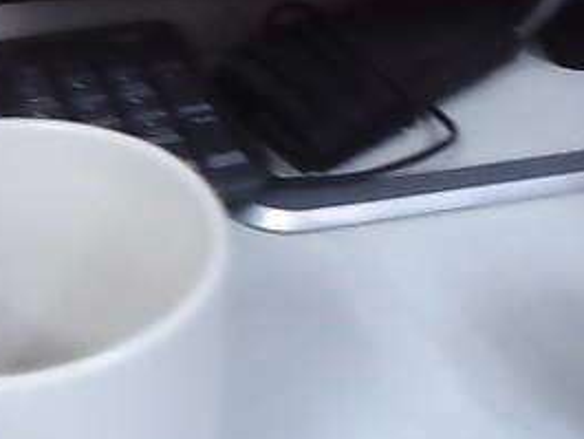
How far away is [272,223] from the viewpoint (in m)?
0.40

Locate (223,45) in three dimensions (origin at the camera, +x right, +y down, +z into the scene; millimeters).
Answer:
(-31, -80, 479)

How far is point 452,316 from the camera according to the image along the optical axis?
364 mm

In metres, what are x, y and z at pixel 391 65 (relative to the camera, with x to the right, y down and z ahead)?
(0.043, -0.067, 0.445)

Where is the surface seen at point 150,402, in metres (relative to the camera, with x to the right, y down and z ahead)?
(-0.026, 0.033, 0.180)

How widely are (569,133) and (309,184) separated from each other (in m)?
0.14

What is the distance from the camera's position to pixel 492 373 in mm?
340

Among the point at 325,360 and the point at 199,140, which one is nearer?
the point at 325,360

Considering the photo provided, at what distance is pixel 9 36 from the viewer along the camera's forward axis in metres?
0.45

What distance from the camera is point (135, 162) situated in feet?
0.72

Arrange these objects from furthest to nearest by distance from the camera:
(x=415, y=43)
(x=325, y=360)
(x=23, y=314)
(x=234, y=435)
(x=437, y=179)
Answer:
(x=415, y=43) > (x=437, y=179) > (x=325, y=360) > (x=234, y=435) > (x=23, y=314)

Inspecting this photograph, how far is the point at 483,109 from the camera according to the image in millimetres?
476

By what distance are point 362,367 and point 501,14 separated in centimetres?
22.9

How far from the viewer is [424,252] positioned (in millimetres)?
393

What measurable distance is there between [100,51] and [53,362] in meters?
0.22

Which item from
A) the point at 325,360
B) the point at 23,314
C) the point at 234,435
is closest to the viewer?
the point at 23,314

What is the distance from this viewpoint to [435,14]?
474mm

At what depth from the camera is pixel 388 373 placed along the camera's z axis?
33.8 cm

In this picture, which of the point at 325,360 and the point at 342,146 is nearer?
the point at 325,360

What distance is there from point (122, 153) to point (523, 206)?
0.789 ft

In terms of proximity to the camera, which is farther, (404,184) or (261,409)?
(404,184)

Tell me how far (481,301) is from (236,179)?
0.10 meters

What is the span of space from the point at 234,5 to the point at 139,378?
0.33m
